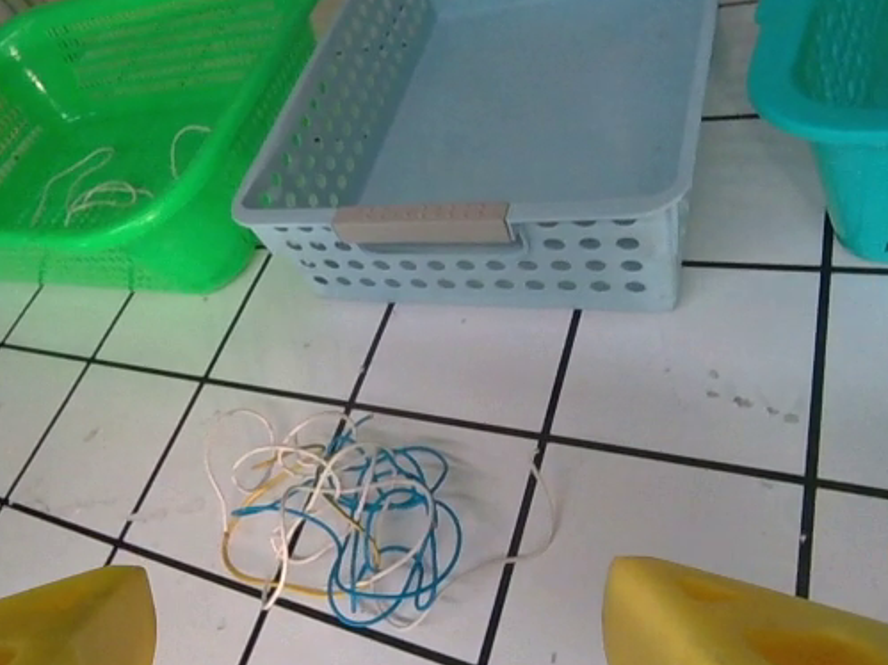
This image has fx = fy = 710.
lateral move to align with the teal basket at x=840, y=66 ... right: 0.199 meters
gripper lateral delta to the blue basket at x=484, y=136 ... right: 0.074 meters
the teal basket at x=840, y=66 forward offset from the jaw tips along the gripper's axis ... 0.245 meters
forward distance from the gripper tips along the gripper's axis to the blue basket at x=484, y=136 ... 0.373 meters
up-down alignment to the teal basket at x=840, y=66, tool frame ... up: 0.045 meters
